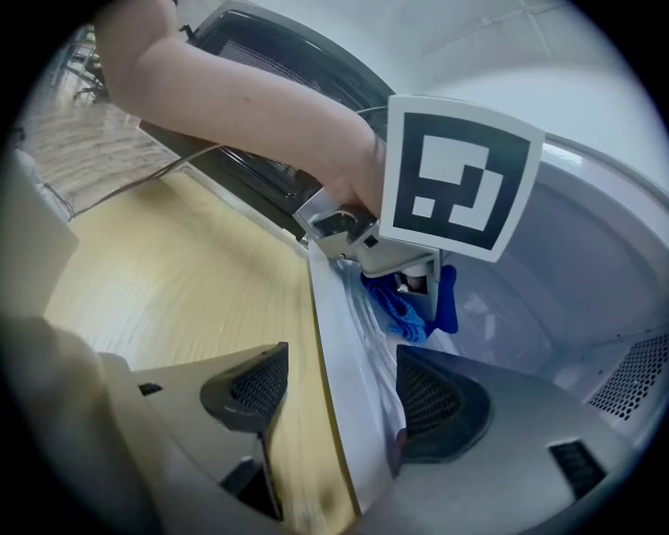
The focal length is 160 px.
the surface at (442, 225) observed depth:
3.1 in
the surface at (342, 243) distance from viewpoint:
5.6 in
viewer distance to the surface at (326, 408):
3.9 in
the surface at (469, 297) distance from viewpoint:
10.3 in
the surface at (312, 331) camera depth:
5.9 in
measured depth of the surface at (349, 173):
4.4 in
